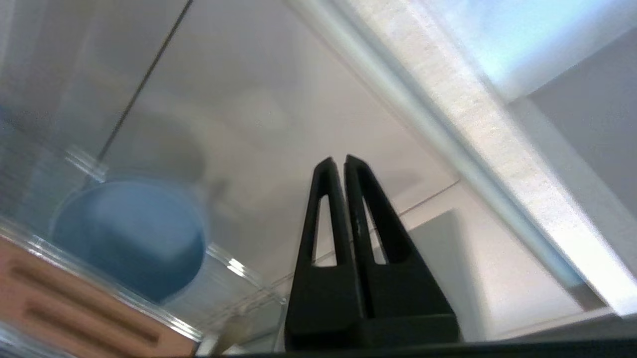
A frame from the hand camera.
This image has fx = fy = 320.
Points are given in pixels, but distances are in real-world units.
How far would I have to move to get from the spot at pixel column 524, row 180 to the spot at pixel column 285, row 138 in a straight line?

approx 25.7cm

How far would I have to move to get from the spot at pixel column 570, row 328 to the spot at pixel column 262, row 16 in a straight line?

approx 59.9cm

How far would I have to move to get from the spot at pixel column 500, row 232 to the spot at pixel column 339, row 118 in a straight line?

approx 24.7cm

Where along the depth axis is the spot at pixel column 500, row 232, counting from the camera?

Its depth is about 39.9cm.

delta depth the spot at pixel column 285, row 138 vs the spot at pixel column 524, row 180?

About 6.9cm further away.

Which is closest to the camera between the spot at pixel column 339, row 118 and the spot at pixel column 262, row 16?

The spot at pixel column 262, row 16 sits closer.

